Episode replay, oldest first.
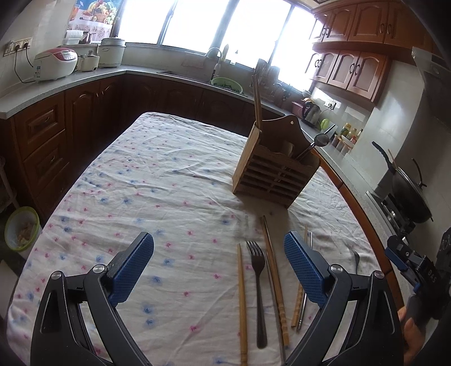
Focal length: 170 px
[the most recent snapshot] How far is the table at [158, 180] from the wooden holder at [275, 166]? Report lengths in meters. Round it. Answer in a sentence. The Euclidean distance from the table at [158, 180] to the wooden holder at [275, 166] measures 0.22 meters.
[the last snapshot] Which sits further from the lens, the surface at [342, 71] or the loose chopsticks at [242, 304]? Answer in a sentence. Comparing the surface at [342, 71] and the loose chopsticks at [242, 304], the more distant object is the surface at [342, 71].
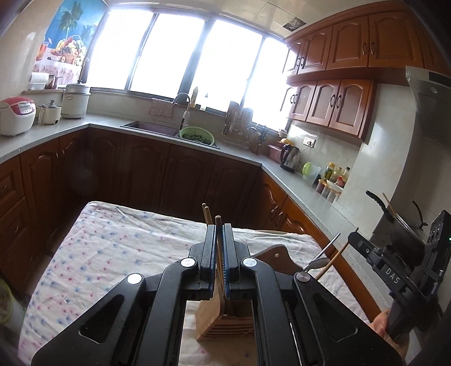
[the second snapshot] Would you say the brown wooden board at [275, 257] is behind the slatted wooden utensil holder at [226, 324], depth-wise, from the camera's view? yes
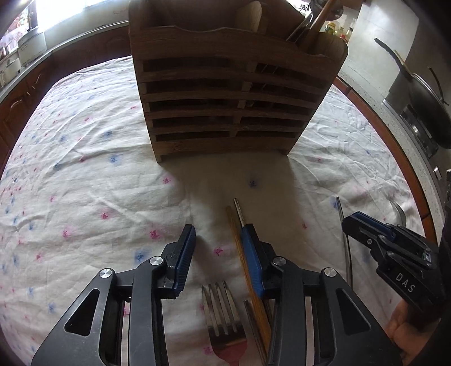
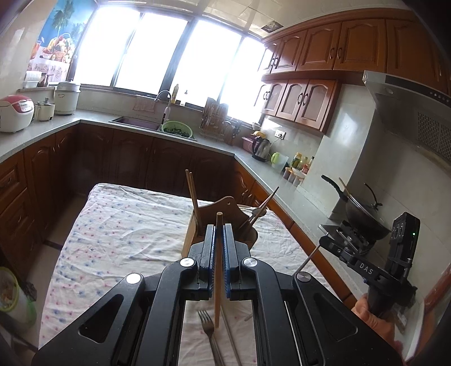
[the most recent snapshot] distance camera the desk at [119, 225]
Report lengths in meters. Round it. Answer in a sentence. The estimated depth of the desk at [119, 225] from the camera is 0.42 meters.
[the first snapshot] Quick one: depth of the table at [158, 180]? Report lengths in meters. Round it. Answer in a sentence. Measured from the camera, the table at [158, 180] is 0.31 meters away.
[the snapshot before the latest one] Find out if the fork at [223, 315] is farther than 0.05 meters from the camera yes
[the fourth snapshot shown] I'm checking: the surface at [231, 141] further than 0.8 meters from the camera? yes
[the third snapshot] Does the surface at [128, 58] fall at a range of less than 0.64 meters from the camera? yes
